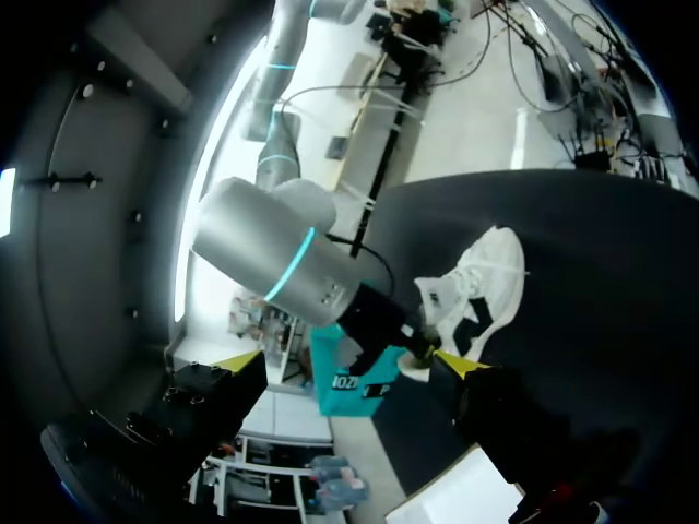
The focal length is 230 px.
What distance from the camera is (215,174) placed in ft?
8.642

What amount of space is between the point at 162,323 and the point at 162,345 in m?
0.357

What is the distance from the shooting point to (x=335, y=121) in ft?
9.300

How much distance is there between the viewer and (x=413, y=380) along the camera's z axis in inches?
18.59

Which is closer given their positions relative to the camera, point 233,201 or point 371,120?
point 233,201

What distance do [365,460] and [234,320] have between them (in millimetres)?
2765

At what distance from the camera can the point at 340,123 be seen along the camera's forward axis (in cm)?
285.8

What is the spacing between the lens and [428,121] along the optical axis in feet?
7.364

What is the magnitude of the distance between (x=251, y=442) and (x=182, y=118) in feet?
14.319

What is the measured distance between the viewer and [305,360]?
11.083 ft

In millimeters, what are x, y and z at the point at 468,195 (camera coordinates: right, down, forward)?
(262, -163, 450)

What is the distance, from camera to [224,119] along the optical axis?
2.228 m

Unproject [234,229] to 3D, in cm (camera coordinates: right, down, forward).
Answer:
(-10.7, -3.6, 19.1)

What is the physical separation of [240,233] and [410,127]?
3315mm

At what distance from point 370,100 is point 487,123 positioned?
6.811ft

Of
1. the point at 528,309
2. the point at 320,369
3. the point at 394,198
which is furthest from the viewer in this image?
the point at 394,198

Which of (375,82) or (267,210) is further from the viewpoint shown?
(375,82)

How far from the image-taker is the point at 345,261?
249 millimetres

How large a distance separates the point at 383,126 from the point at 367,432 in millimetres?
3986

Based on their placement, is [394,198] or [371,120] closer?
[394,198]

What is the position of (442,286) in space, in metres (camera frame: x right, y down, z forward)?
(0.119, 0.023, 0.283)

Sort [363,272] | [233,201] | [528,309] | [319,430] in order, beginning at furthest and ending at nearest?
[319,430], [363,272], [528,309], [233,201]

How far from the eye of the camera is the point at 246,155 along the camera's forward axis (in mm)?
2666
